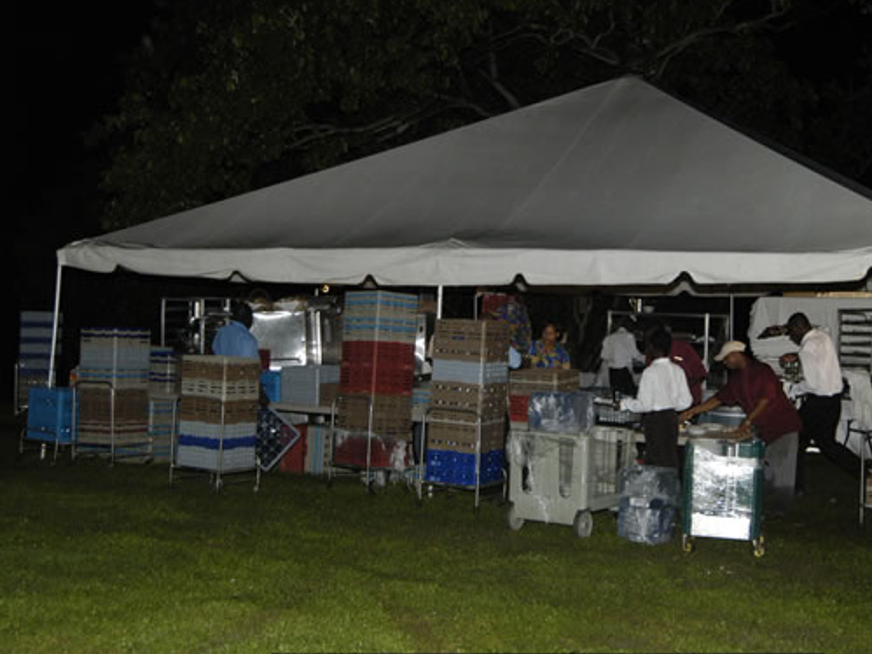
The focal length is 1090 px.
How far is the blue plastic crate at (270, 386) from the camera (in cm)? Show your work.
Edge pixels: (271, 369), (271, 403)
Real span ~ 33.8 cm
Span in pixels = 403 - 369 = 34 px
Distance from the camera = focal length * real span / span in pixels = 1090 * 33.8 / 34 = 1083.6 cm
